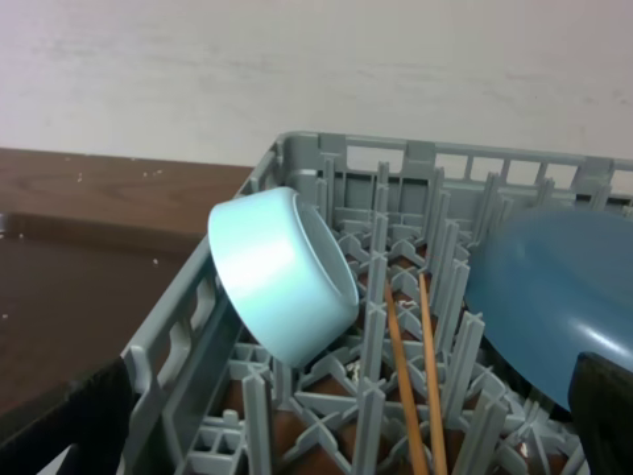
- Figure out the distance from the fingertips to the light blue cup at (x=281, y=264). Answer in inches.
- 5.6 inches.
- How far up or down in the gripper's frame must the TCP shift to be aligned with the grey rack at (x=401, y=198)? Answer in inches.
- Down: 3.6 inches.
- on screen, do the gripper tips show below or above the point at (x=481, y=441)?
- Above.
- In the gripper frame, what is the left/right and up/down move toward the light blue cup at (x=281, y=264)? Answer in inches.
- Left: 1.5 inches / down: 1.5 inches.
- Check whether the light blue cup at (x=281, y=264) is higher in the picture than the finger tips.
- Yes.
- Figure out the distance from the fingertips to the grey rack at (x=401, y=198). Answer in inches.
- 15.7 inches.
